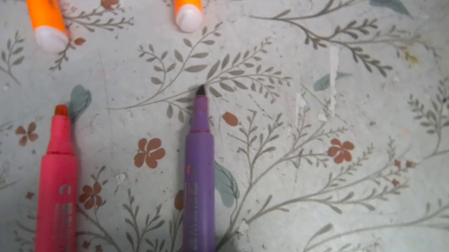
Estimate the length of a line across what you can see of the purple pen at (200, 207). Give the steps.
Physical size ≈ 1.4 cm
Edges: (184, 207), (213, 207)
Size in pixels = 213 - 184 = 29 px
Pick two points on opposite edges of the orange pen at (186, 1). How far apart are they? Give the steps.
Physical size ≈ 1.5 cm
Edges: (174, 2), (200, 0)
Size in pixels = sqrt((200 - 174)^2 + (2 - 0)^2) = 26 px
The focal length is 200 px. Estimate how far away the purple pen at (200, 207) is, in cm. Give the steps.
Distance from the camera = focal length * physical size / size in pixels = 200 * 1.4 / 29 = 9.7 cm
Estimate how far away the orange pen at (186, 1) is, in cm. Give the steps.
Distance from the camera = focal length * physical size / size in pixels = 200 * 1.5 / 26 = 11.5 cm
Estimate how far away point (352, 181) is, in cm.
10.8
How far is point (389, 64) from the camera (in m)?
0.119
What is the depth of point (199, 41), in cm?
12.0
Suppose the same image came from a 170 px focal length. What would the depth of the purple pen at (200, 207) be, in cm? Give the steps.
Distance from the camera = focal length * physical size / size in pixels = 170 * 1.4 / 29 = 8.2 cm
